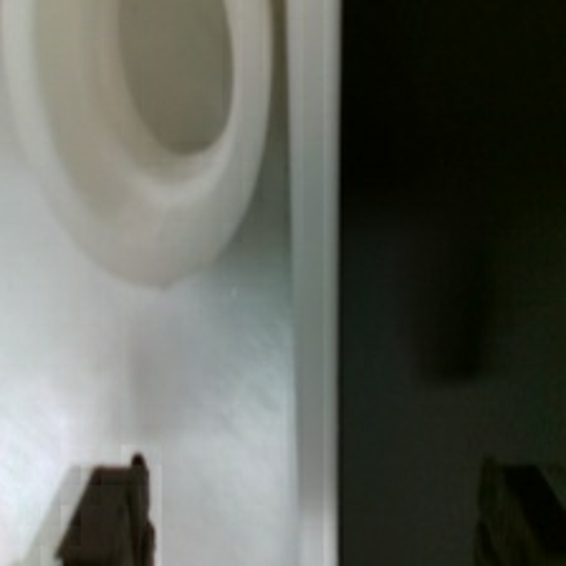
The actual distance between pixel x=6, y=332 and pixel x=284, y=238 is close to 6.3 cm.
As the crow flies, pixel x=491, y=120 to pixel x=410, y=142 is 1.6 cm.
In camera coordinates, pixel x=284, y=238 has a depth of 8.3 cm.
The range from the camera to pixel x=536, y=140 is 8.2 cm.
The distance between the camera and pixel x=410, y=142 comes out to 8.2 cm.
The depth of pixel x=183, y=190 is 7.4 cm.
Going straight from pixel x=183, y=190 to pixel x=536, y=140 covers 7.1 cm.
